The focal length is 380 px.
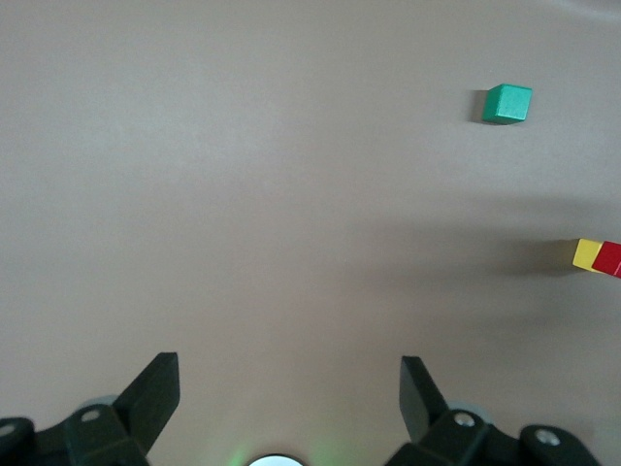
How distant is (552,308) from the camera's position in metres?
0.687

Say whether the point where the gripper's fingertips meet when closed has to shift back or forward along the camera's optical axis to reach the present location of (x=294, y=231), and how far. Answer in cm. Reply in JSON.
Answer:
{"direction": "forward", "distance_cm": 49.8}

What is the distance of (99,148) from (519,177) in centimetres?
72.5

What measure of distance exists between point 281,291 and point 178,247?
0.201 metres

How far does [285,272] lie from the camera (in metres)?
0.675

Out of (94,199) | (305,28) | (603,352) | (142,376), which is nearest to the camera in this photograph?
(142,376)

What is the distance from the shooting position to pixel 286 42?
61.0cm

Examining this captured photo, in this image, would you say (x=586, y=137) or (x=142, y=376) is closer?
(x=142, y=376)

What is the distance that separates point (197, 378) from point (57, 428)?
65.5 cm

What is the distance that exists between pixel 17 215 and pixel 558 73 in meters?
0.957

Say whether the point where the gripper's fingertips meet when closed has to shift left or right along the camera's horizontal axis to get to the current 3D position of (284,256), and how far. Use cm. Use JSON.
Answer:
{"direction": "left", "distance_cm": 4.0}

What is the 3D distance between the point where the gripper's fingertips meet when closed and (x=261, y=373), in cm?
58.3

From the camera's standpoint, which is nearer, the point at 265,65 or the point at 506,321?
the point at 265,65

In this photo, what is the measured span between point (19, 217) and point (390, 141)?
66.1cm

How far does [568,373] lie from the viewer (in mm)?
709

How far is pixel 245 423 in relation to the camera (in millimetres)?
725

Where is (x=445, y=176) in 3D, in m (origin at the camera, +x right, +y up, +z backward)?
(0.229, 0.105, -0.647)

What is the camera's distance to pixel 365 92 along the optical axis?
624 millimetres

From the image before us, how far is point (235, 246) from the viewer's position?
66.6 cm

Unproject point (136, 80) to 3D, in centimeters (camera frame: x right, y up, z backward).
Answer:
(-29.4, 26.1, -61.9)

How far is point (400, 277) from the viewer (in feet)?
2.219

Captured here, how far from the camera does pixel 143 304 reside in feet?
2.244

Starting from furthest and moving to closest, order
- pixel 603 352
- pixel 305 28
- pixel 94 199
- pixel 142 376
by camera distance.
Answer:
pixel 603 352
pixel 94 199
pixel 305 28
pixel 142 376

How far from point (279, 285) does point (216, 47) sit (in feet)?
1.365

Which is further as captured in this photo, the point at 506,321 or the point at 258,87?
the point at 506,321

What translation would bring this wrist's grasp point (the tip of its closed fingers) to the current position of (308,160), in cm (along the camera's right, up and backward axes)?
(0.1, 19.3, -47.8)

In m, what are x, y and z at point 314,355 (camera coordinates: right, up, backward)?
(0.003, -0.221, -0.701)
